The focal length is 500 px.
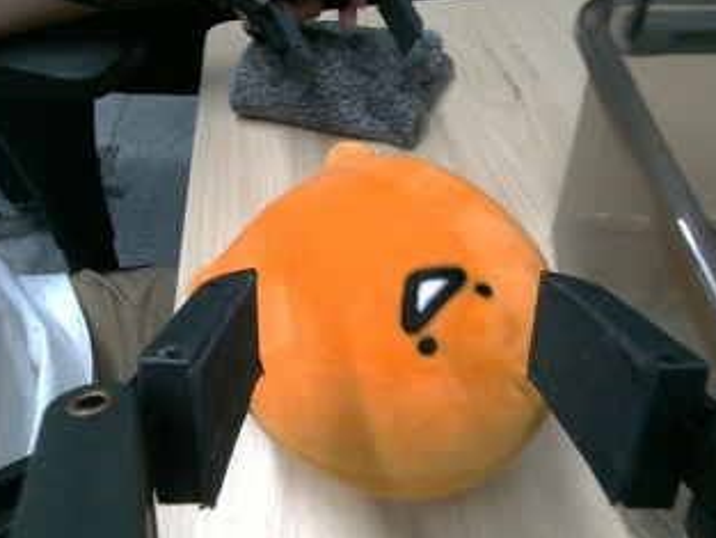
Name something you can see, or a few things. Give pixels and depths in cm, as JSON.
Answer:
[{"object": "toy", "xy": [383, 362], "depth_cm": 15.5}]

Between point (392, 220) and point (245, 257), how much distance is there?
0.063 metres

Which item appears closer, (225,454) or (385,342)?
(225,454)

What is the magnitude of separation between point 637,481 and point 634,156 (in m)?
0.123

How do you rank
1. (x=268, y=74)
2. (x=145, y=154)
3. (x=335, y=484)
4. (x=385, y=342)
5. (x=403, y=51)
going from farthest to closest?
(x=145, y=154) → (x=268, y=74) → (x=403, y=51) → (x=335, y=484) → (x=385, y=342)

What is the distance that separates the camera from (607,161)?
0.211 metres

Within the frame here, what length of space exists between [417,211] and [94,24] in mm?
358

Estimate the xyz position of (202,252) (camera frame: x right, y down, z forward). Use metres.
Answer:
(-0.098, -0.010, 0.311)

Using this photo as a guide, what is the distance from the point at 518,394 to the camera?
0.152 m

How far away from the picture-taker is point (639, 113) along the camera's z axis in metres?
0.170

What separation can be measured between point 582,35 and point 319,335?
0.167 meters

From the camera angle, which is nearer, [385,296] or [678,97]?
[385,296]

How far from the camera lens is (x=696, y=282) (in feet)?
0.418

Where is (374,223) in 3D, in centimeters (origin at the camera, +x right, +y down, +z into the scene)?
(0.5, -1.6, 17.3)

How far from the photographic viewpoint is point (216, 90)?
428 millimetres

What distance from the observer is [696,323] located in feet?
0.412

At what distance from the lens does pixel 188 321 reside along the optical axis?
0.078 m

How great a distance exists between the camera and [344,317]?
0.163 meters
